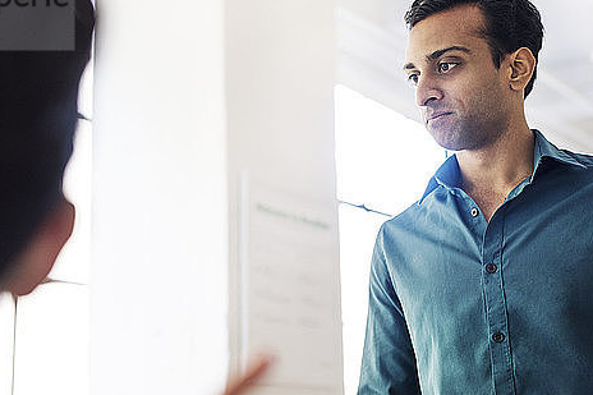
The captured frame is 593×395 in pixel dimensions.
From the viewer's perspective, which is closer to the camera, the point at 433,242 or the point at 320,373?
the point at 433,242

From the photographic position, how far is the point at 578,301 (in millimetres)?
1474

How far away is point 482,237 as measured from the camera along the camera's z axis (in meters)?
1.62

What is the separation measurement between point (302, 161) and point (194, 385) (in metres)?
0.69

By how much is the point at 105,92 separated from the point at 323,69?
63 centimetres

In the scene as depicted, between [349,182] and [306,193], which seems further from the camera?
[349,182]

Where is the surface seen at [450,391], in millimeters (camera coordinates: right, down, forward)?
(259, 327, 1552)

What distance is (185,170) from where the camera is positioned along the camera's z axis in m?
2.30

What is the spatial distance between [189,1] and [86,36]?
1963 mm

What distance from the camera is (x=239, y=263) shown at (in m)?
2.27

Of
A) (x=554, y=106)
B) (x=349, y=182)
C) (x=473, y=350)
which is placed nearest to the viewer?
(x=473, y=350)

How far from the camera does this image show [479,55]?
1787 mm

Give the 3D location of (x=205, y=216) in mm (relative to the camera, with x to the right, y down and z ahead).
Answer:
(-227, 48, 2274)

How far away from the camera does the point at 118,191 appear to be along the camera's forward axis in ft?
7.69

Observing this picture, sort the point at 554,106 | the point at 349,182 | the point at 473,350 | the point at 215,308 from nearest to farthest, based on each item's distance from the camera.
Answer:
the point at 473,350, the point at 215,308, the point at 349,182, the point at 554,106

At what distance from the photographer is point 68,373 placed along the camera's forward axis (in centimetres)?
225

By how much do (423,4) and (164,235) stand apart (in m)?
0.87

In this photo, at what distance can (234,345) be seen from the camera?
222cm

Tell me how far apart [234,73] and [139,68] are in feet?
0.83

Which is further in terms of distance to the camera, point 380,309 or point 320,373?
point 320,373

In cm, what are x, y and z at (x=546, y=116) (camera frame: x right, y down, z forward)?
(142, -46, 527)

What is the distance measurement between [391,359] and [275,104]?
0.99 meters

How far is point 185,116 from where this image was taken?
7.61ft
